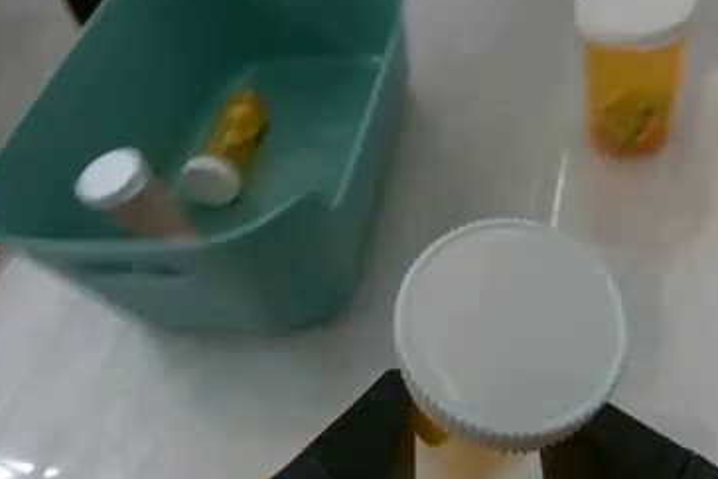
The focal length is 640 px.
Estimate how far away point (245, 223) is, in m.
0.318
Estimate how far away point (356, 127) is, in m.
0.336
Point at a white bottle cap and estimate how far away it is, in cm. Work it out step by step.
Location: (208, 176)
Opposite edges: (181, 173), (239, 187)
Size in pixels = sqrt((239 - 181)^2 + (187 - 173)^2) = 60 px
True size: about 2.9 cm
Depth = focal length * true size / size in pixels = 640 * 2.9 / 60 = 30.9 cm
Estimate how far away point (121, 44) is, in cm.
31.5
